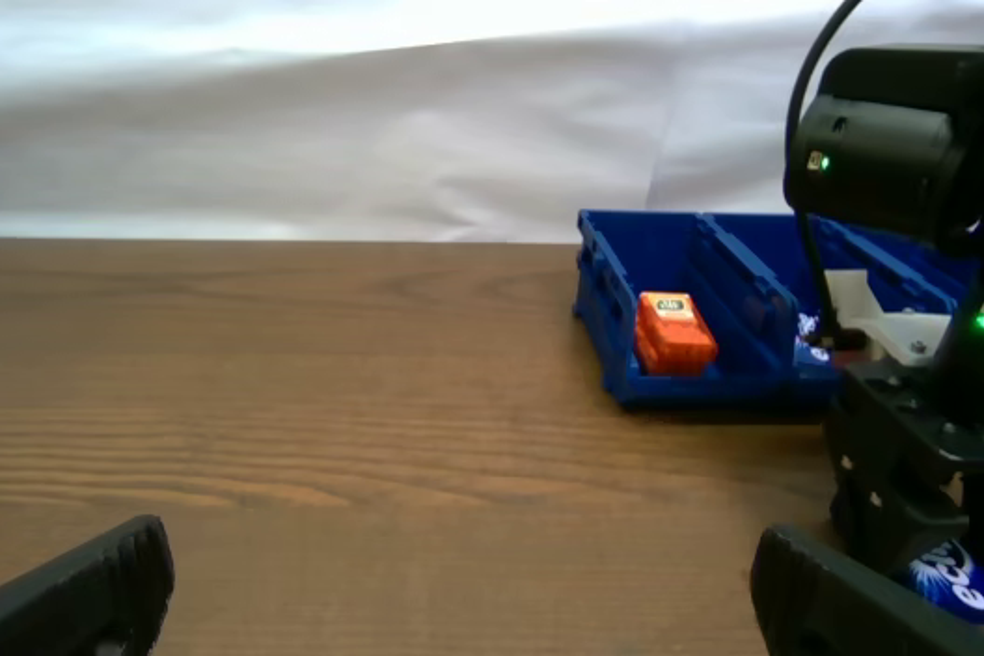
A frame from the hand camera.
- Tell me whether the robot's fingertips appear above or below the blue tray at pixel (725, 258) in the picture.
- below
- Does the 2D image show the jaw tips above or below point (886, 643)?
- above
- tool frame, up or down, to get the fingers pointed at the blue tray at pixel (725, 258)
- down
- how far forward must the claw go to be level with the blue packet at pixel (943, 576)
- 129mm
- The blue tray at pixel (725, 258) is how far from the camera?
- 424mm
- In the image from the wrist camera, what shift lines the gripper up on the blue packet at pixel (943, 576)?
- right 207mm, down 135mm
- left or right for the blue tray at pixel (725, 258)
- right
